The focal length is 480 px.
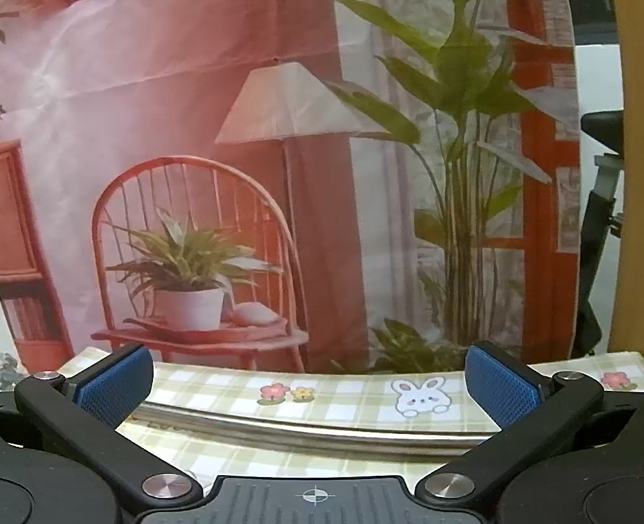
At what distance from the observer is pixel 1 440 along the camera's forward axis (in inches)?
2.35

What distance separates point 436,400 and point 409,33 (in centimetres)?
55.7

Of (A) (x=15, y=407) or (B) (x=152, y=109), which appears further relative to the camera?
(B) (x=152, y=109)

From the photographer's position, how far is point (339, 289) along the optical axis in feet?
2.879

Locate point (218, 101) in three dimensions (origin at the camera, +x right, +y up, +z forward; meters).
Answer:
(-0.178, 0.274, 0.780)

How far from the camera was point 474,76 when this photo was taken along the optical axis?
71.4 centimetres

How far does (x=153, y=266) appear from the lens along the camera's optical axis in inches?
35.84

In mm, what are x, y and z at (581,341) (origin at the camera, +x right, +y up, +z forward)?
(651, -206, 1078)

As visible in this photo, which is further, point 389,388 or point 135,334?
point 135,334

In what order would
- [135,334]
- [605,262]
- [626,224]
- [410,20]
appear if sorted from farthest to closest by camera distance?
[605,262] > [135,334] > [410,20] > [626,224]

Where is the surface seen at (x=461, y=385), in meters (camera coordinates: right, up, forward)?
(0.194, -0.172, 0.636)

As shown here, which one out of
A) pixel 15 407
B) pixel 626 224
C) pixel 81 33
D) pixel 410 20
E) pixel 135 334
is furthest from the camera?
pixel 135 334

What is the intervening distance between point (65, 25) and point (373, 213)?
27.94 inches

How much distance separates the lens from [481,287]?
83.6cm

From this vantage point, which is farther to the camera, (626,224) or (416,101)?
(416,101)

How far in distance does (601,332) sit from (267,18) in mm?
1110

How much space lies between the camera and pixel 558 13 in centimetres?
65.5

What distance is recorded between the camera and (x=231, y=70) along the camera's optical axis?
759 mm

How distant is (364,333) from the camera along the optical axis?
902mm

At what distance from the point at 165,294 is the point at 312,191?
14.41 inches

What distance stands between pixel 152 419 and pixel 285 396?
188mm

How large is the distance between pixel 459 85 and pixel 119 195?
2.144 feet

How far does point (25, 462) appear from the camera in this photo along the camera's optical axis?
0.056 metres
